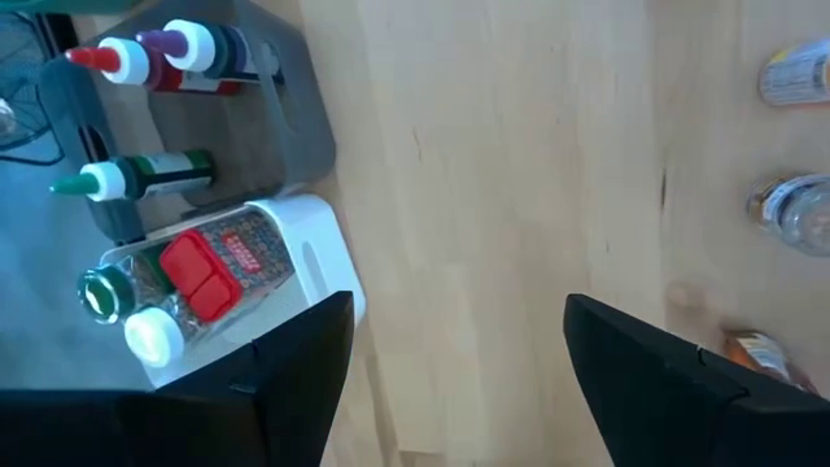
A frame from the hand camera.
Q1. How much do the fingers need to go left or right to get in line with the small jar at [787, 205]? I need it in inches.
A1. 7.4 inches to the right

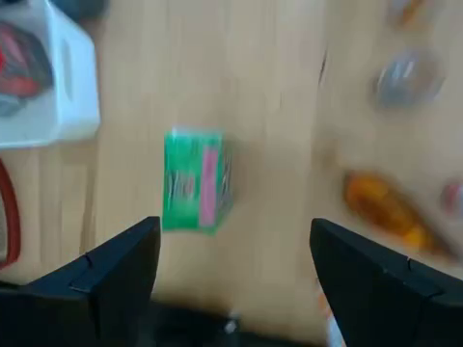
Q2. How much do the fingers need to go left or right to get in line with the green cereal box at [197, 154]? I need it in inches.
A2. 0.6 inches to the left

